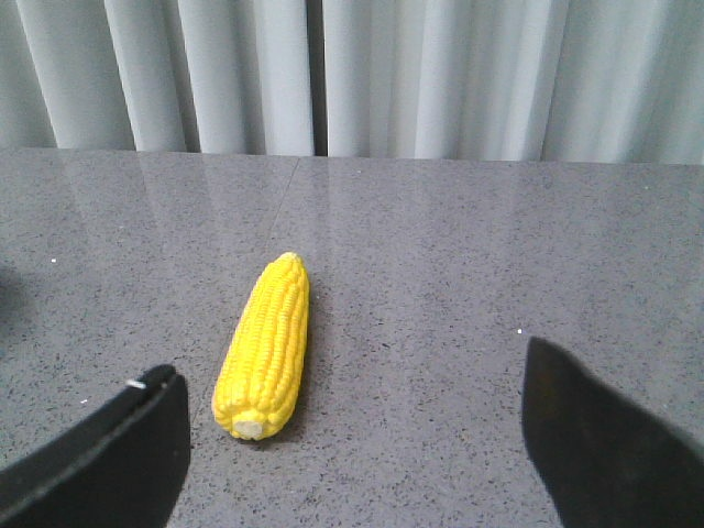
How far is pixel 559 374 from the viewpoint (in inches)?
3.97

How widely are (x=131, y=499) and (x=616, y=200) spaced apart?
0.628 m

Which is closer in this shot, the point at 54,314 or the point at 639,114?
the point at 54,314

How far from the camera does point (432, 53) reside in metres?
0.644

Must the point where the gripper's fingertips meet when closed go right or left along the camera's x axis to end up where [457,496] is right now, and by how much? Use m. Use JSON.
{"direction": "right", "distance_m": 0.059}

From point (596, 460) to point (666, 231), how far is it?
548mm

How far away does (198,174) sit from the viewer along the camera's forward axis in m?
0.679

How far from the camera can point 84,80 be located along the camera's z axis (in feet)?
2.342

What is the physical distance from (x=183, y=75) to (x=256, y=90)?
3.80 inches

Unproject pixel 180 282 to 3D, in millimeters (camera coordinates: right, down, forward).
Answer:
(-150, 28, 485)

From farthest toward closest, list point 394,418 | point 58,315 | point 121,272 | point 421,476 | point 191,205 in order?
1. point 191,205
2. point 121,272
3. point 58,315
4. point 394,418
5. point 421,476

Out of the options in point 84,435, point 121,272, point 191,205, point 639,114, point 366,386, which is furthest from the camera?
point 639,114

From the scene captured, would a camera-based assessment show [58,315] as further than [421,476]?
Yes

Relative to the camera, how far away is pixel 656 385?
0.379 metres

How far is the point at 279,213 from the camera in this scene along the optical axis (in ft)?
1.937

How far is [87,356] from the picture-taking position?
404 millimetres

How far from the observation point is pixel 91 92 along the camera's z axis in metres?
0.725

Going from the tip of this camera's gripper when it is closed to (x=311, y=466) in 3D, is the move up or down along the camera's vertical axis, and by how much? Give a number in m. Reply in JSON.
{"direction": "down", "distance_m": 0.097}

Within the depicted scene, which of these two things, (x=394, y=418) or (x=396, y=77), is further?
(x=396, y=77)

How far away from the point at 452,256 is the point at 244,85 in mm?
378

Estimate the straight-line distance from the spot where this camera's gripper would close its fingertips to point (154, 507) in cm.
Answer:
4.4

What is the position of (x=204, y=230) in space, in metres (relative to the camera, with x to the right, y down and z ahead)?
(-0.150, -0.022, 0.561)

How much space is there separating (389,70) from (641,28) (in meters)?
0.285

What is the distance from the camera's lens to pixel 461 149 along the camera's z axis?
2.388ft

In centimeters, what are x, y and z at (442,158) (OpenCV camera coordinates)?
(12.5, -12.3, 72.0)

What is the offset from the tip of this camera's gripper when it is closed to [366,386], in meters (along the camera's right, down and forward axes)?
(0.010, 0.063, 0.263)

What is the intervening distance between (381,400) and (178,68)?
533mm
